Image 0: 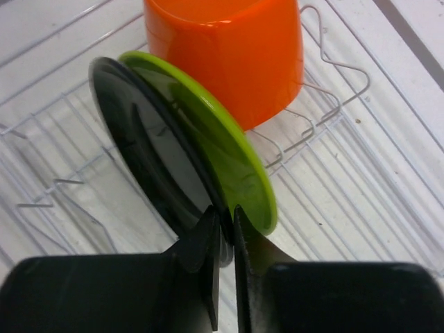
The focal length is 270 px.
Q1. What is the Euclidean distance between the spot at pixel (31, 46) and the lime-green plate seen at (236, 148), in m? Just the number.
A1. 0.240

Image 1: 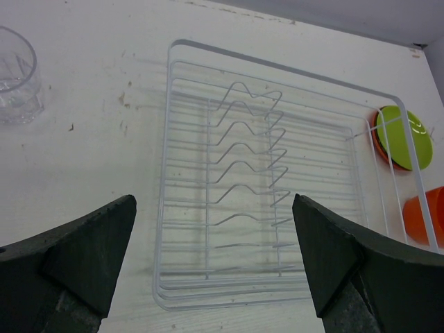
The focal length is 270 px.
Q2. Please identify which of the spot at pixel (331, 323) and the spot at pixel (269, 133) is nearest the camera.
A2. spot at pixel (331, 323)

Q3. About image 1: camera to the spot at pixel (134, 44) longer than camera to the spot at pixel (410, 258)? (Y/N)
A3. Y.

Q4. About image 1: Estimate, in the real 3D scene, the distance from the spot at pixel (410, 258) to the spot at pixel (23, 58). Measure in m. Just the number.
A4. 0.408

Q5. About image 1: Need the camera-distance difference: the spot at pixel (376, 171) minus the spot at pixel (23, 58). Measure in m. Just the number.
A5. 0.234

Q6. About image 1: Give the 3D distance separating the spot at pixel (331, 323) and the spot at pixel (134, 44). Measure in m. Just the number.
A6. 0.461

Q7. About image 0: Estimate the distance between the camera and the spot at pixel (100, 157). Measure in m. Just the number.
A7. 0.249

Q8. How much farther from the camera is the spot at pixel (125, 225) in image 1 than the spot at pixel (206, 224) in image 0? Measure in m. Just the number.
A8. 0.024

